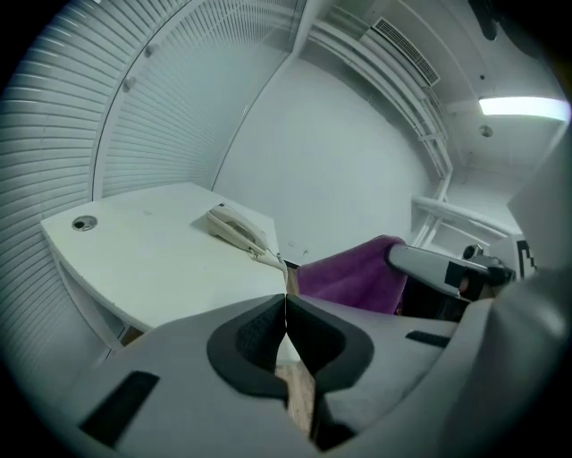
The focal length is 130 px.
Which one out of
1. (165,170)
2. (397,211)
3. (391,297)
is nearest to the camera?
(391,297)

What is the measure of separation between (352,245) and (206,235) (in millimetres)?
2088

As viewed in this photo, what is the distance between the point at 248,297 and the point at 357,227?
201.6 centimetres

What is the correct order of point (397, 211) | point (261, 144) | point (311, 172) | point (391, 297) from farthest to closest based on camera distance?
point (397, 211)
point (311, 172)
point (261, 144)
point (391, 297)

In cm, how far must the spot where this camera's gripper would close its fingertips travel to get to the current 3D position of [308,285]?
4.1

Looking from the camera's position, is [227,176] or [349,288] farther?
[227,176]

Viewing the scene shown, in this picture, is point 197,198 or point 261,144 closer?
point 197,198

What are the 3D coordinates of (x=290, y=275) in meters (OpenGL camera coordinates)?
(0.061, -0.670, -1.851)

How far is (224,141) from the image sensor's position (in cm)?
101.7

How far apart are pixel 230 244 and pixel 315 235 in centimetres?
157.0

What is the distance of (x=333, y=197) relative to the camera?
1.682 m

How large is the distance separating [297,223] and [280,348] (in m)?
1.607

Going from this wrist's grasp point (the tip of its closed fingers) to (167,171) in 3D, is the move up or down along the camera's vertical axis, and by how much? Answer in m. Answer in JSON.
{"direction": "up", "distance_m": 0.340}

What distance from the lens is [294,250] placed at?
1.922 metres

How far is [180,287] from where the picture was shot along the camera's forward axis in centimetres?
19.6

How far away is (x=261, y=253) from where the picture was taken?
1.341 ft

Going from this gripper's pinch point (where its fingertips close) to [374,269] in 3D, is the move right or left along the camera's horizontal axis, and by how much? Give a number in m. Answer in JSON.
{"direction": "right", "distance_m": 0.085}

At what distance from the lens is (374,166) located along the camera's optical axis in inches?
63.07

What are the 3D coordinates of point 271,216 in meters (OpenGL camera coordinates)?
(-0.180, 0.147, -1.667)

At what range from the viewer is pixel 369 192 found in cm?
172.2

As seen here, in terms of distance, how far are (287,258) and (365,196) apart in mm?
1434

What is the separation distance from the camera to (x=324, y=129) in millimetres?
1370

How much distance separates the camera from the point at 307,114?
1.283m

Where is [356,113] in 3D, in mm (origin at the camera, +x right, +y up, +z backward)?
(923, 1518, -1332)

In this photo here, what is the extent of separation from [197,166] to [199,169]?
45 millimetres

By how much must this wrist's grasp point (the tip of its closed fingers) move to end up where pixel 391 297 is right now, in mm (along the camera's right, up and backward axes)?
(103, -19, -2)

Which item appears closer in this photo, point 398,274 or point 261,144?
point 398,274
